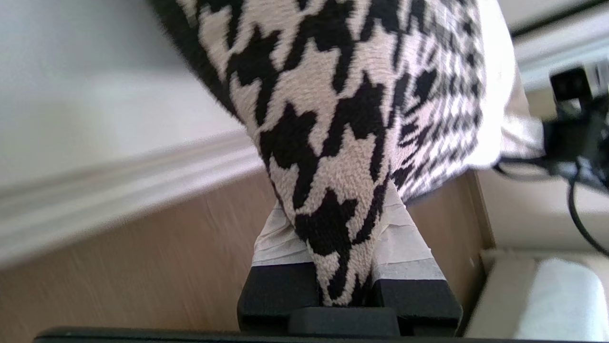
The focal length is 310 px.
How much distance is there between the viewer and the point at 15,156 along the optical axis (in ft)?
1.635

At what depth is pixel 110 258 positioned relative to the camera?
0.623m

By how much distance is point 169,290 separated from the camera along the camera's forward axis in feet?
2.268

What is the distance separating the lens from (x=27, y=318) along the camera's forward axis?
1.699 ft

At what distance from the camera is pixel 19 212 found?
1.604ft

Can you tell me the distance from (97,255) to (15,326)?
0.147 meters

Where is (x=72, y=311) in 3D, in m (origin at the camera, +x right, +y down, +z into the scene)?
(-0.421, 0.254, 0.561)

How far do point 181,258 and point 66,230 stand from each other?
0.255 m

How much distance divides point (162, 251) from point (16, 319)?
0.823ft

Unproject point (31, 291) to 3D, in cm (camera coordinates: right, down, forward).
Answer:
(-46.5, 20.4, 52.9)

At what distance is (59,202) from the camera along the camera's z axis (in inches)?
20.74

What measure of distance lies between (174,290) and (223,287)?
0.127 metres

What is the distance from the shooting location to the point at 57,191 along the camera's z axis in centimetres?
52.8

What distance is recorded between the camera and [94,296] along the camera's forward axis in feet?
1.936

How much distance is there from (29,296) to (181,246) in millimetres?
275

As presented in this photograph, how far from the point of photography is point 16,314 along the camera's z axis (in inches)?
20.09

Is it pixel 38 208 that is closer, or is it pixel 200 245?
pixel 38 208

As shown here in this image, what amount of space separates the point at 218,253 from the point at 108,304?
25.8 cm

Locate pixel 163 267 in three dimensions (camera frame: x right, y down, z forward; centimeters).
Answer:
(-31.5, 21.5, 69.4)
